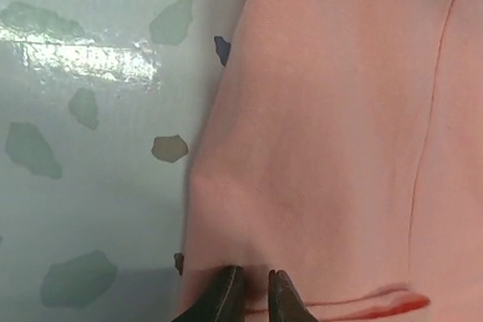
What is the depth gap between the gripper fingertips and the pink fabric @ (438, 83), along the approach direction only? Answer in a sentence.
Projected onto the approach axis, the distance from the fingertips to the pink fabric comes to 7.3 centimetres.

Which side would I find the pink fabric on relative to my fingers, left or right? Answer in a sentence.
To center on the pink fabric, the arm must translate right.

